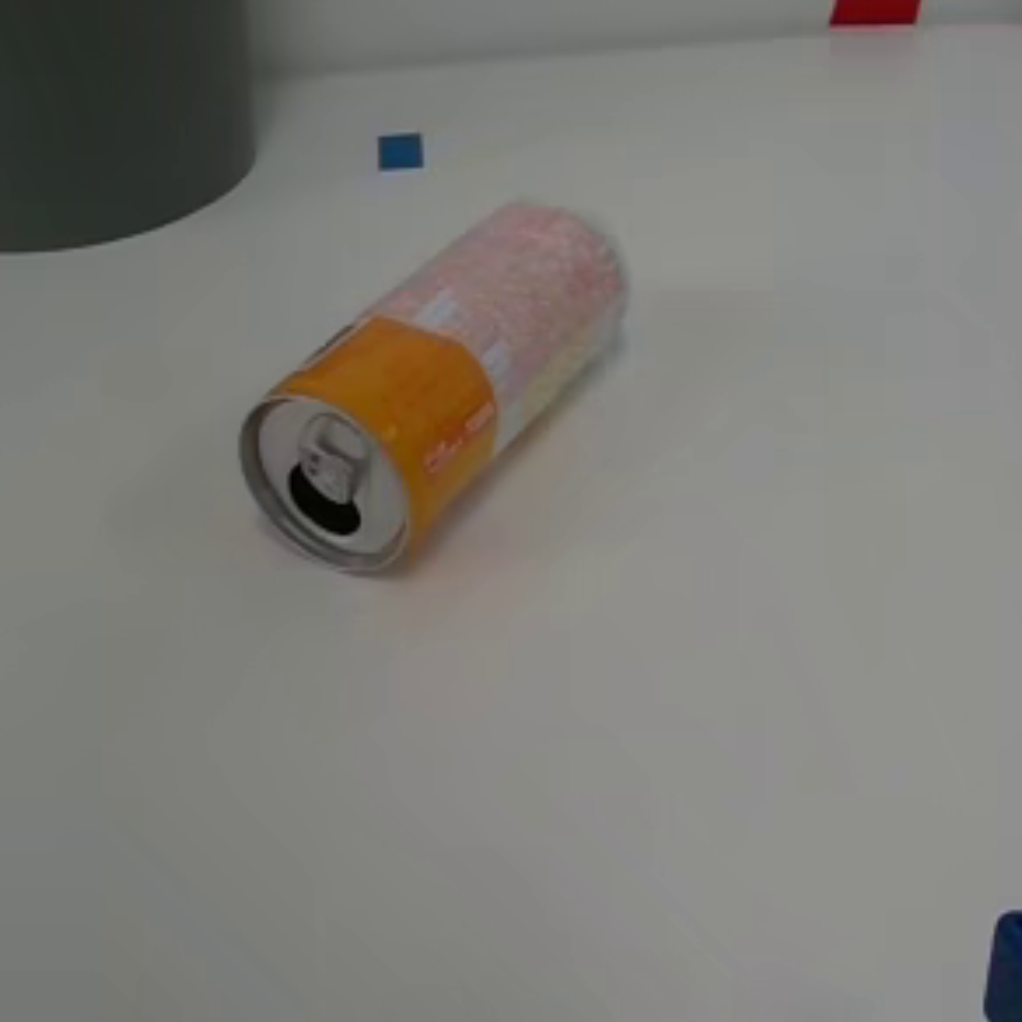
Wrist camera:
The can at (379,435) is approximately 5.1 cm in width.
